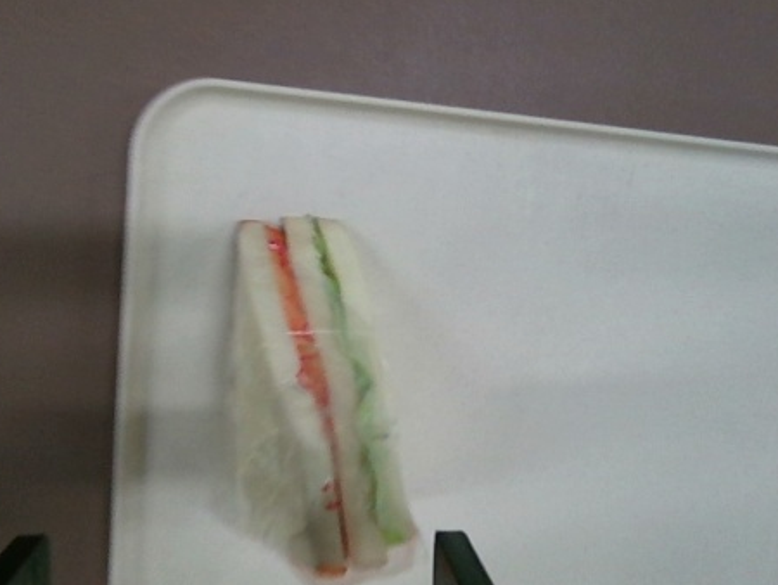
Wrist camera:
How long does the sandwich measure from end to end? 14.7 cm
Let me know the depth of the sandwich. 23.4 cm
